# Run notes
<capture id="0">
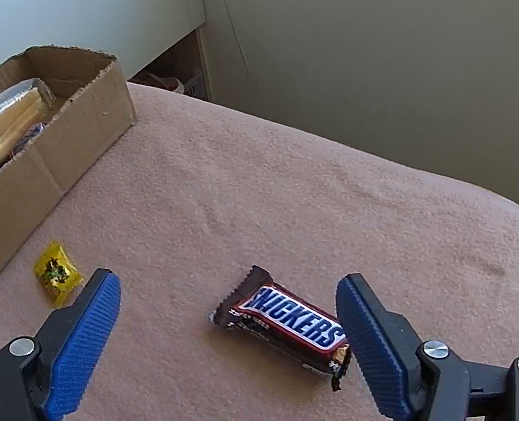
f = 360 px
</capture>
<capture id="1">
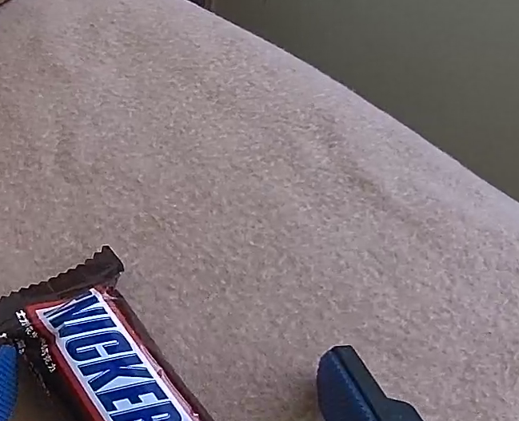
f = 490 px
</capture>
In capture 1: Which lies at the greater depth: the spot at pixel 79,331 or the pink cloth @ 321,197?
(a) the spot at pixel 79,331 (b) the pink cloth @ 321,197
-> b
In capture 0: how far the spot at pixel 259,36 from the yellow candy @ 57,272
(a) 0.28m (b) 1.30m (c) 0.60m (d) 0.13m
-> c
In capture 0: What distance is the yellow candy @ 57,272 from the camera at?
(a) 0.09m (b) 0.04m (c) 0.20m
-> c
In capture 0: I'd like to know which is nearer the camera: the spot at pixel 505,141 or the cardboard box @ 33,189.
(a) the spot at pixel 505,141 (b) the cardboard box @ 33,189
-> b
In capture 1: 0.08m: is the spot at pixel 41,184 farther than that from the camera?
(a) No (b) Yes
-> b
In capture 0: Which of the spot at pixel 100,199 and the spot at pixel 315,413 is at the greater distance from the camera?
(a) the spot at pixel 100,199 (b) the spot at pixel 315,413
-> a
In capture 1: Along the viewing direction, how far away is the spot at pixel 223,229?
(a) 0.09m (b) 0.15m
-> b
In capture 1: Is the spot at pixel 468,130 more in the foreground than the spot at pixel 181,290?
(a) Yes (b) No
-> b
